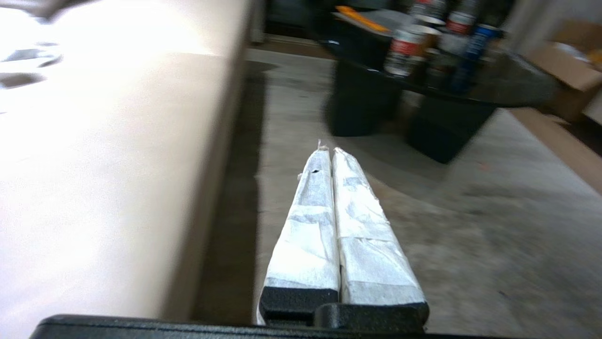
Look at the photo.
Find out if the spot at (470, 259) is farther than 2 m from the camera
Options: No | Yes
No
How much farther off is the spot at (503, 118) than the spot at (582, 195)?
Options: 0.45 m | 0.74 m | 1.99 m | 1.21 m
0.45 m
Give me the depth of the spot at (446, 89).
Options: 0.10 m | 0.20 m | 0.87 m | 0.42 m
0.87 m
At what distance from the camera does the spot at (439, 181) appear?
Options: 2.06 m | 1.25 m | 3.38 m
1.25 m
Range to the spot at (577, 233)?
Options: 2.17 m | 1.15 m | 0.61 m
1.15 m
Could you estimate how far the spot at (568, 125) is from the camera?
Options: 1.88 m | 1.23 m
1.88 m
